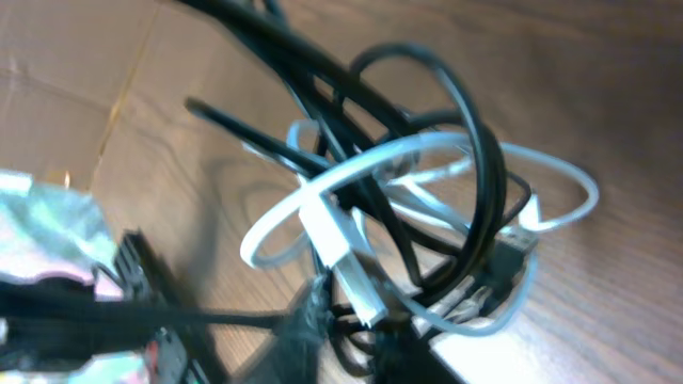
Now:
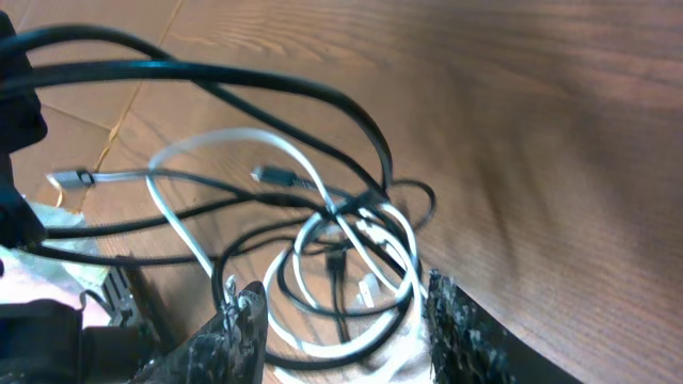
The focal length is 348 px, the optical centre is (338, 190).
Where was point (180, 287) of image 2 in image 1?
[189, 258]
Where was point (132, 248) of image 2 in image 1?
[139, 223]
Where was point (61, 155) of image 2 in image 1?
[62, 140]
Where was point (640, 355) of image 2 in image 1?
[653, 299]
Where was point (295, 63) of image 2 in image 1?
[291, 25]
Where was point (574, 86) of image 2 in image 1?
[586, 23]
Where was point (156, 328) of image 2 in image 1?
[166, 298]
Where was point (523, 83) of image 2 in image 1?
[530, 25]
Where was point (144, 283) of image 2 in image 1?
[153, 256]
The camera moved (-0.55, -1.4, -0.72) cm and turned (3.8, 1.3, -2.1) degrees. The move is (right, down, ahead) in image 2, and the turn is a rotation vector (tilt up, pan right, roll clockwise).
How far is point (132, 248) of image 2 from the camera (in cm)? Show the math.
In image 1: (139, 223)
Lens distortion: small
With the camera's turn undone = (139, 223) rotated by (-3.8, -1.3, 2.1) degrees = (125, 239)
Disparity in y = 239 - 248 = -9 px, too small to triangulate
Estimated depth ≈ 57.3 cm
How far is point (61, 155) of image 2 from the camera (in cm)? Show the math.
In image 1: (62, 140)
Lens distortion: small
With the camera's turn undone = (62, 140) rotated by (-3.8, -1.3, 2.1) degrees = (53, 152)
Disparity in x = 53 - 61 = -8 px, too small to triangulate
Estimated depth ≈ 78.5 cm
